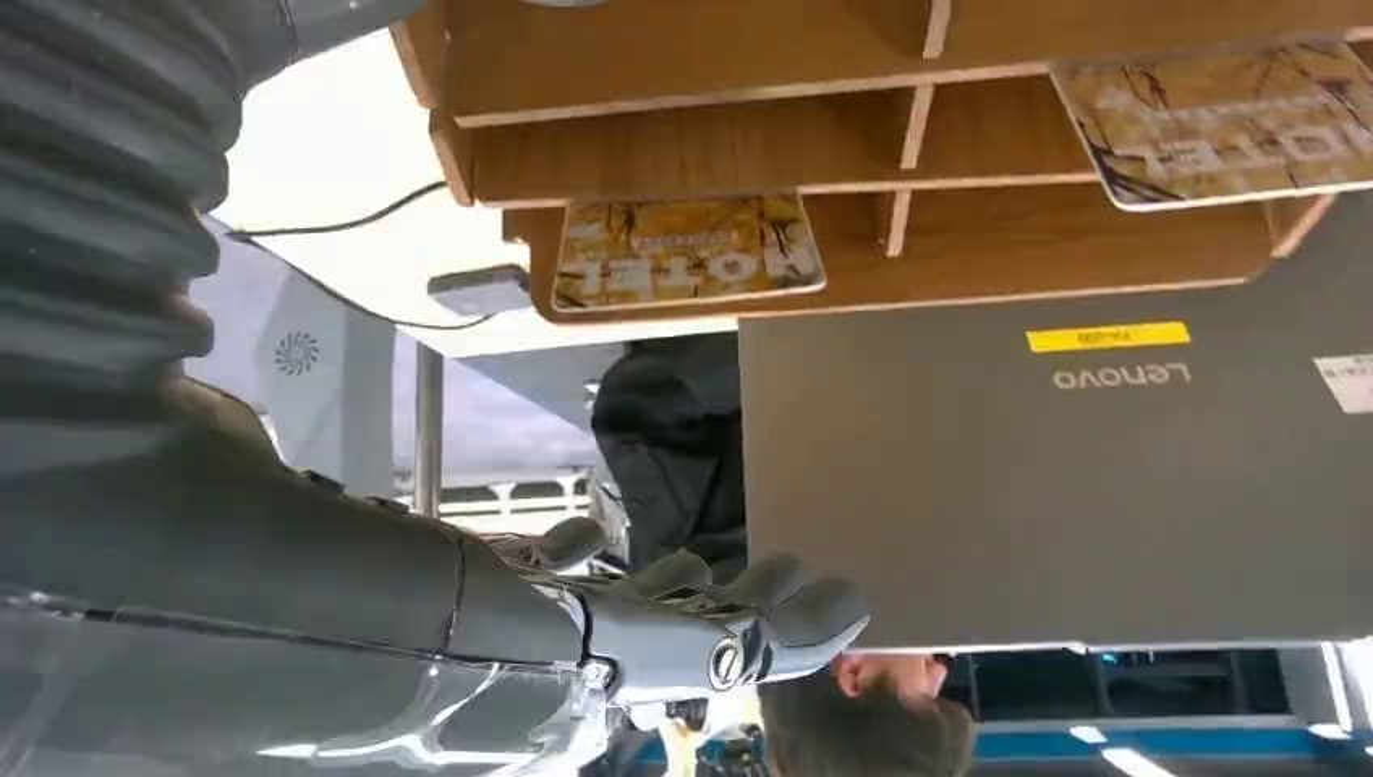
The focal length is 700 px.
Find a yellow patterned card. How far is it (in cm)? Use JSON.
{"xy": [684, 251], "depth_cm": 14.6}
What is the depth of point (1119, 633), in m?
0.263
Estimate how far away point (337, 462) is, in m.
1.329
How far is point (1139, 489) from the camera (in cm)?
28.9
